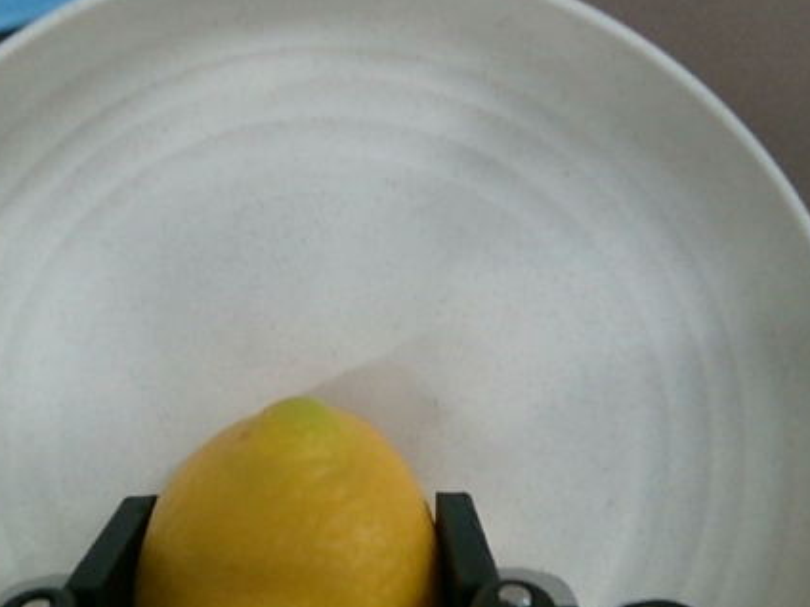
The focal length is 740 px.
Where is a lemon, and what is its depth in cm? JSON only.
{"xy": [287, 577], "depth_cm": 12.0}
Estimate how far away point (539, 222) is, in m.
0.16
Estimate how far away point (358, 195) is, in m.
0.17
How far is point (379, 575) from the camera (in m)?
0.12
